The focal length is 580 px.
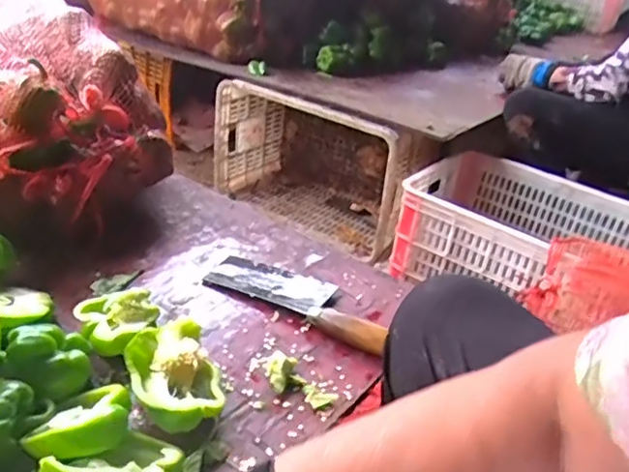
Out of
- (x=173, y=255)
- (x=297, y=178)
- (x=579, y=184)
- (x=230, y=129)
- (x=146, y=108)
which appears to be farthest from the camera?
(x=297, y=178)

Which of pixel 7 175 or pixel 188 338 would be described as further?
pixel 7 175

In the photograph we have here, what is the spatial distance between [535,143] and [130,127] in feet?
3.350

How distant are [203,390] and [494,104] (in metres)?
1.281

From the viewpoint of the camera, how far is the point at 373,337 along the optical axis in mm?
609

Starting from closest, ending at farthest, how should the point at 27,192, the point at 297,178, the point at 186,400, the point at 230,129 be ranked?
the point at 186,400 < the point at 27,192 < the point at 230,129 < the point at 297,178

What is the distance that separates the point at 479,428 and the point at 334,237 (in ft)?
3.836

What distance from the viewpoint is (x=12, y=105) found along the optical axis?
65.3 centimetres

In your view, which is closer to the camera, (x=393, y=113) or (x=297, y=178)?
(x=393, y=113)

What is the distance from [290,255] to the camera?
77.4cm

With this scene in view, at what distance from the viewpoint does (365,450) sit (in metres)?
0.303

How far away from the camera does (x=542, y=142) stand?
55.55 inches

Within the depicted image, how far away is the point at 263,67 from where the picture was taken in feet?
4.798

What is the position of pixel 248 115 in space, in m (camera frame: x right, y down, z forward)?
(-0.180, -0.327, 1.570)

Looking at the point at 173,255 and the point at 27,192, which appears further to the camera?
the point at 173,255

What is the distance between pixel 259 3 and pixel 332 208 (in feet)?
1.879

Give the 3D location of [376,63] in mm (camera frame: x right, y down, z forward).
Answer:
(183, -506, 1696)

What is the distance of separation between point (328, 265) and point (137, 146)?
0.294 meters

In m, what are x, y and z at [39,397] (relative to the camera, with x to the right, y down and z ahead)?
(-0.232, 0.136, 0.487)

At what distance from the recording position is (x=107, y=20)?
5.765ft

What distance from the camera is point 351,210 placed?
5.239 feet

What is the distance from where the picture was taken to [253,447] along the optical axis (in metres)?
0.501

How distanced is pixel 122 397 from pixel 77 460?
0.058m
